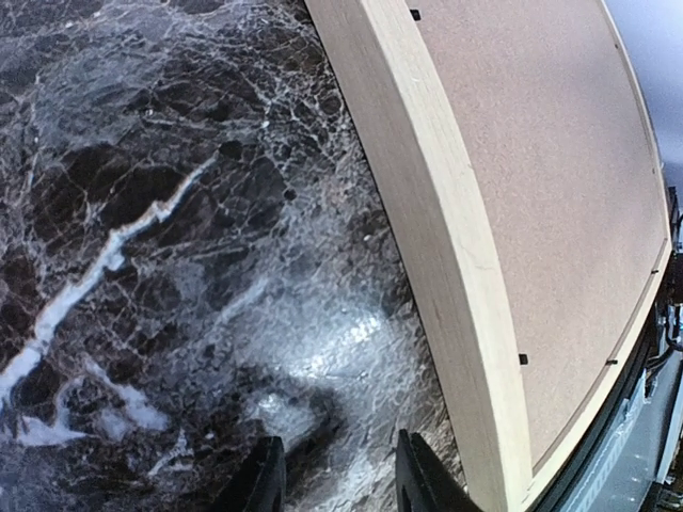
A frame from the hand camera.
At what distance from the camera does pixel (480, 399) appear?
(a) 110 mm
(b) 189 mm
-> (a) 110 mm
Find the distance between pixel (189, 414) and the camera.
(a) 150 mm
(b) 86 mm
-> (b) 86 mm
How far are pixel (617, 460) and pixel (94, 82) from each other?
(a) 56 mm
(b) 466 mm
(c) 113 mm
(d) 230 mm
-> (b) 466 mm
